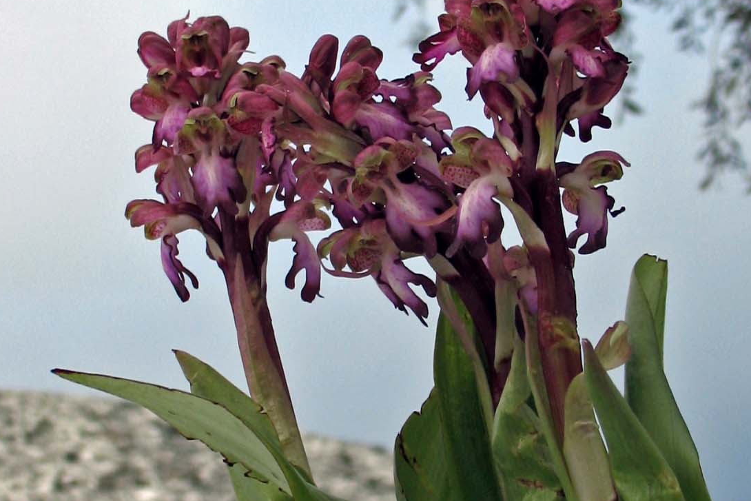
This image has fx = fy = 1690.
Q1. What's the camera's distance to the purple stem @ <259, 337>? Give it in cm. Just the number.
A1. 61.0

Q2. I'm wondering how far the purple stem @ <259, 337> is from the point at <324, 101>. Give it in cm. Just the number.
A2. 9.0

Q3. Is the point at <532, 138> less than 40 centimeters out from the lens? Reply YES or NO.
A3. NO

